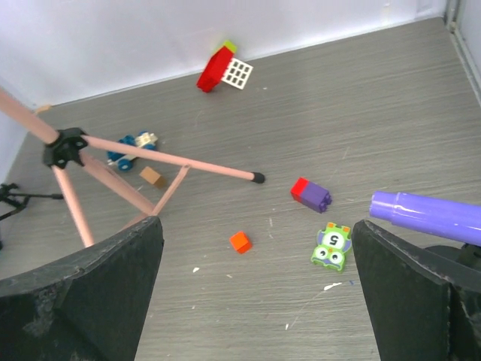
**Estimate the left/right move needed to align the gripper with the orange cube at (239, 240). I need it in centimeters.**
3.5 cm to the left, approximately.

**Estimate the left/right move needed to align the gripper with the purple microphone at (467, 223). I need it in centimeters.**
16.7 cm to the right, approximately.

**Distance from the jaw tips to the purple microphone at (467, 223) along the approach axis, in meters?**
0.059 m forward.

